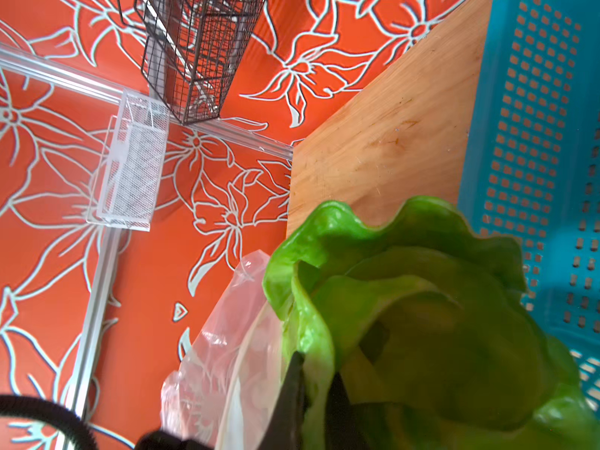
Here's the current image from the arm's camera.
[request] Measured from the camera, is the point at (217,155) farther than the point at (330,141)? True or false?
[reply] True.
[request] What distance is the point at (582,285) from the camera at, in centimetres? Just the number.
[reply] 20.3
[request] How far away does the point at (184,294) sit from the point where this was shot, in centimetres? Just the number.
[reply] 67.2
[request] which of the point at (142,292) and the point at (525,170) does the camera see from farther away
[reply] point at (142,292)
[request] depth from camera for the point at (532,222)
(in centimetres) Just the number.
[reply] 21.7
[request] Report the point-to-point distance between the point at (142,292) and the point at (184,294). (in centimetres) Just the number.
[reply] 9.1
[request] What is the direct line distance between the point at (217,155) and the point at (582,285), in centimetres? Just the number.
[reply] 77.0
